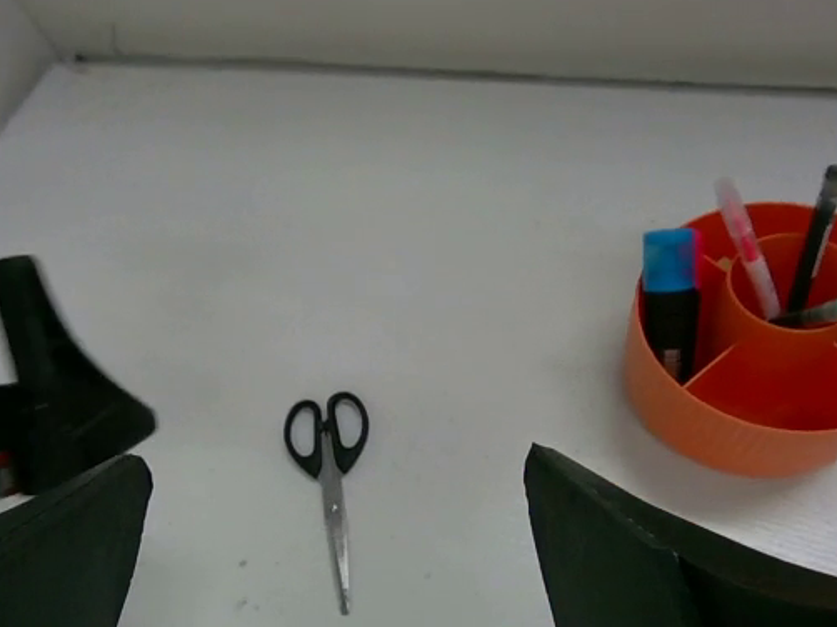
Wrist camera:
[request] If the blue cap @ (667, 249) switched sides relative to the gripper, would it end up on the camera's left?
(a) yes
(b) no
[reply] a
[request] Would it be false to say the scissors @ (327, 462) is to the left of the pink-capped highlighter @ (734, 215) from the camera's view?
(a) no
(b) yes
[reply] a
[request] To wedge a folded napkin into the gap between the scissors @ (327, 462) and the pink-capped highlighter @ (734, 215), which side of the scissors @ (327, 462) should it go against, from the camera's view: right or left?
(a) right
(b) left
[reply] a
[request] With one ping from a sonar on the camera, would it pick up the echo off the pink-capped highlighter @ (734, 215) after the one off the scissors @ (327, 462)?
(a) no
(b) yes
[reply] a
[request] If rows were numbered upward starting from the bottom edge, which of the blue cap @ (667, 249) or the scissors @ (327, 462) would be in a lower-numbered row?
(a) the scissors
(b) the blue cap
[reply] a
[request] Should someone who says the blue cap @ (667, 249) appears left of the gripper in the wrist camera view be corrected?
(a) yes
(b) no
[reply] a
